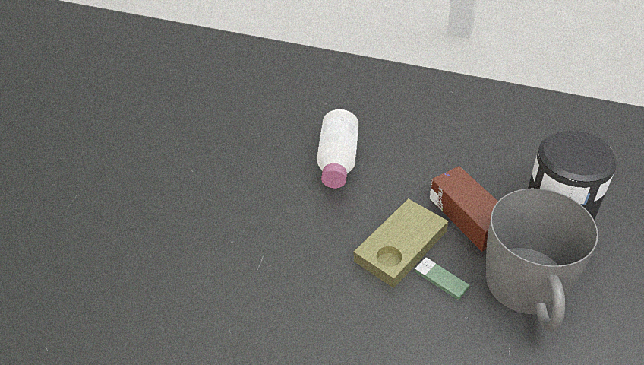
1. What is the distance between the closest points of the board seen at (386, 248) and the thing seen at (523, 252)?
About 6 cm
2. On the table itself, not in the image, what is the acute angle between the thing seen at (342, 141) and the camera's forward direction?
About 10°
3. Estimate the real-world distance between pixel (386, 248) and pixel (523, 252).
About 15 cm
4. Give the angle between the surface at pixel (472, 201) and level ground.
About 0°
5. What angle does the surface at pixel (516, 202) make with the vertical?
About 2°
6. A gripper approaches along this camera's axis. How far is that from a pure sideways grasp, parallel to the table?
About 45°
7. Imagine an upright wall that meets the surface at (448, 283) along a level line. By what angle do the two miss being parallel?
About 89°
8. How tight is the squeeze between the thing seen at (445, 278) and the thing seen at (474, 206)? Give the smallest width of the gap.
About 5 cm
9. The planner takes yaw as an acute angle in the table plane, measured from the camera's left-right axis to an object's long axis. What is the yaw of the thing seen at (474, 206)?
About 61°
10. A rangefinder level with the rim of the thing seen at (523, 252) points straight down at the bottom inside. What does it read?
About 9 cm
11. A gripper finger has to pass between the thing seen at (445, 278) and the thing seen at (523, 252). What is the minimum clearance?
About 2 cm
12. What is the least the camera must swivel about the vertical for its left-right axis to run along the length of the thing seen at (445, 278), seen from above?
About 43°
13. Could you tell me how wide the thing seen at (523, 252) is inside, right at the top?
About 9 cm
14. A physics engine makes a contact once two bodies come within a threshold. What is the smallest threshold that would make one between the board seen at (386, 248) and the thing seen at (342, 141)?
About 7 cm
